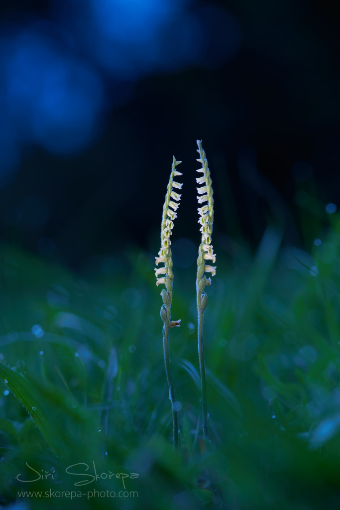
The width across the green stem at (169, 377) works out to 0.2 cm.
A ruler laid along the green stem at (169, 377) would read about 7.6 cm.
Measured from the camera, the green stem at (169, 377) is 23.8 cm away.
